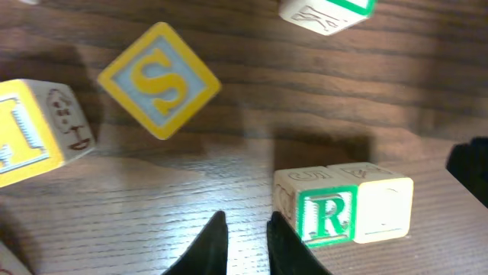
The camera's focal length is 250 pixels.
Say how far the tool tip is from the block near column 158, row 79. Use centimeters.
6.2 cm
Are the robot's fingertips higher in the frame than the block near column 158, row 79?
no
